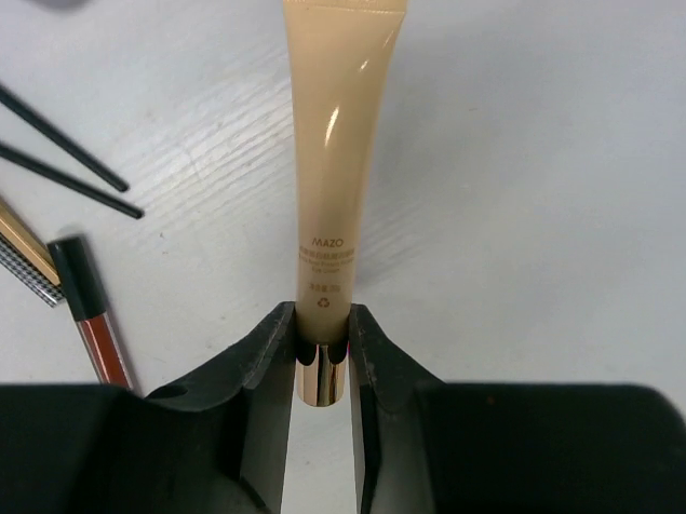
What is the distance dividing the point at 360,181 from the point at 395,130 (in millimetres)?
79

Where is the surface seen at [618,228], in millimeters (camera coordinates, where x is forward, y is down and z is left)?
(202, -14, -132)

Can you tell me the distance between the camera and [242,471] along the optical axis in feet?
0.228

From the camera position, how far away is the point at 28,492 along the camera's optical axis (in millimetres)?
29

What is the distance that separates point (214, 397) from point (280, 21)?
158 millimetres

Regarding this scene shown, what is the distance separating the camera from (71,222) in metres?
0.190

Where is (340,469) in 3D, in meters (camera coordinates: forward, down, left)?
(0.233, 0.119, 0.001)

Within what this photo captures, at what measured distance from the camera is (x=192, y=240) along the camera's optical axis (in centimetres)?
19.5

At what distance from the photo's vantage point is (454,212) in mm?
197

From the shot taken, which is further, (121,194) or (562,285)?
(562,285)

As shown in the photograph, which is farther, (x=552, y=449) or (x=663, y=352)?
(x=663, y=352)

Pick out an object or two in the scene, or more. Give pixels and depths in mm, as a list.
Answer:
- tan tube [335, 161]: 112 mm
- red tube [93, 324]: 195 mm

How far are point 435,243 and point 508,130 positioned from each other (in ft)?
0.194

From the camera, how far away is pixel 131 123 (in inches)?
7.10

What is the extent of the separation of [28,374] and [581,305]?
0.928 ft

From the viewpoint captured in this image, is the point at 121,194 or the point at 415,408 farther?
the point at 121,194

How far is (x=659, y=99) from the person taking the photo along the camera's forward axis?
18.7 centimetres

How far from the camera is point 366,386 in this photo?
0.079 m
